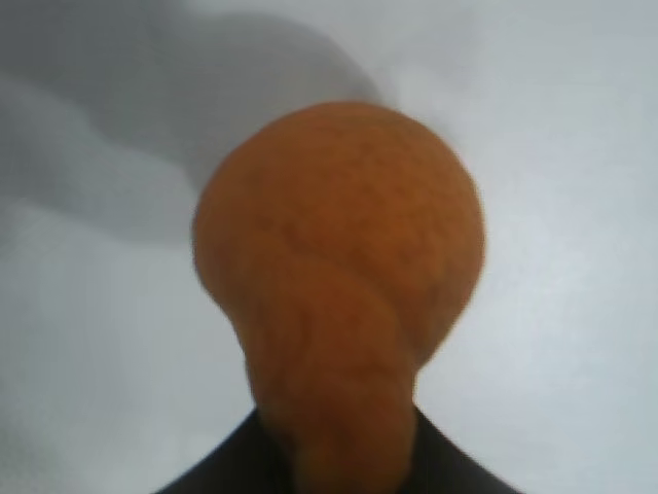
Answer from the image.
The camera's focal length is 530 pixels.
Operator: distance camera pixel <552, 84>
Answer in cm. Digits only.
Robot: 30.3
Operator: How far away from the viewer does pixel <513, 310> sit (cm)? Digits only.
Robot: 32.5
Operator: I'd like the distance from the camera to pixel <75, 411>. Answer in cm. Digits only.
Robot: 34.4
Operator: Pixel <157, 195> is how far from the camera (cm)? Digits only.
Robot: 31.9
Operator: depth from camera for pixel <561, 95>
Answer in cm. Digits only.
Robot: 30.3
Operator: Could you estimate how far pixel <108, 288> is from the camera (cm)? Digits only.
Robot: 32.9
Operator: depth from camera for pixel <472, 337>
Answer in cm. Digits only.
Robot: 32.8
Operator: Measure how far pixel <513, 310> and pixel <75, 411> are from each other. Answer in cm. Digits only.
Robot: 28.6
